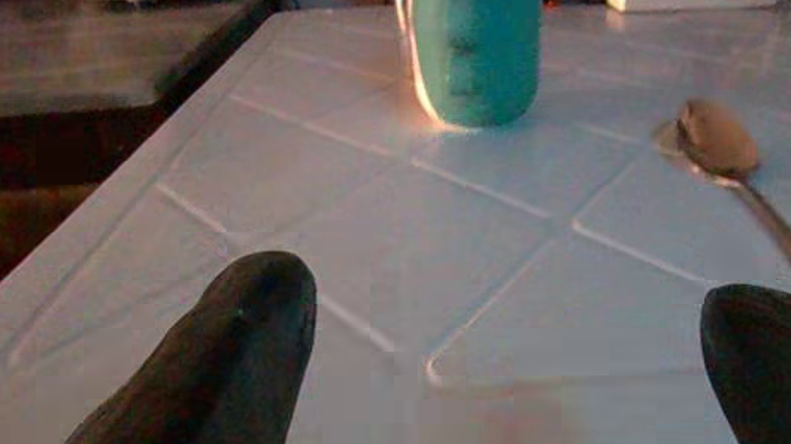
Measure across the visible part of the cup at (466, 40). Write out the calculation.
Actual size ≈ 7.4 cm
Endpoints: (411, 40), (539, 40)
Size in the image = 539 - 411 = 128 px
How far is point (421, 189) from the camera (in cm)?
30.7
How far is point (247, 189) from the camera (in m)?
0.32
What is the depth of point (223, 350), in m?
0.07
